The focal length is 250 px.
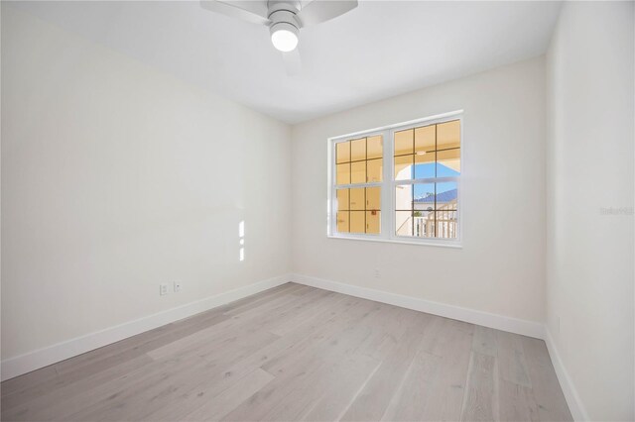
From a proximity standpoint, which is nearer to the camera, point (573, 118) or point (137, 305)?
point (573, 118)

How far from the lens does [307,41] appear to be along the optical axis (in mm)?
2162

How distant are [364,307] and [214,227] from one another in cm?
209

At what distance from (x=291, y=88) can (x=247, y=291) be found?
270 centimetres

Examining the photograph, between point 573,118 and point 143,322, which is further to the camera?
point 143,322

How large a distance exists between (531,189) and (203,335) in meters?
3.37

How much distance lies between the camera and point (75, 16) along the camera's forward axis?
6.29 feet

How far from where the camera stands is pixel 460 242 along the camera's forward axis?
2807 mm

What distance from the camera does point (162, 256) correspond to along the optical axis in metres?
2.65

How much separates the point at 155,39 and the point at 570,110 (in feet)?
10.3

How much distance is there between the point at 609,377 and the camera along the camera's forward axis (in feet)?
3.63

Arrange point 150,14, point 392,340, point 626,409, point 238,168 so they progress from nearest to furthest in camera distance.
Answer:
1. point 626,409
2. point 150,14
3. point 392,340
4. point 238,168

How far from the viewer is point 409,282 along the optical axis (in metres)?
3.06

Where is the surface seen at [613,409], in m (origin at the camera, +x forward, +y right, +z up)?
(1.08, 1.25, -0.84)

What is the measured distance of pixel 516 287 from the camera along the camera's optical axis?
2.43 m

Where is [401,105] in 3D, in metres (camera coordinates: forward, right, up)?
(3.15, 1.04, 1.31)

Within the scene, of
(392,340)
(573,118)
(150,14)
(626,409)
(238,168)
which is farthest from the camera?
(238,168)

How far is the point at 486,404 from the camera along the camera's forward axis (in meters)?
1.56

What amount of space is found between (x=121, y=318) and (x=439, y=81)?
4006 millimetres

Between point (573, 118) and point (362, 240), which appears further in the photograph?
point (362, 240)

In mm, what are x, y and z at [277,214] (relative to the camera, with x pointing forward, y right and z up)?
(4051, -639, -55)

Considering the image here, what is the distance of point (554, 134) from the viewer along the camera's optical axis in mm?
2031

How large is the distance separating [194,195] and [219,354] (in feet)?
5.62
